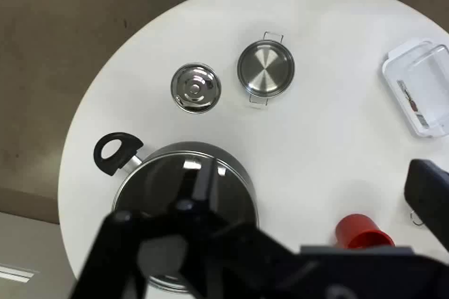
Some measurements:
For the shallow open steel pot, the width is 104mm.
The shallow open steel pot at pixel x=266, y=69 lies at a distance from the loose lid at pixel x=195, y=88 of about 137mm.
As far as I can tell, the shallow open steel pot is 628mm from the camera.
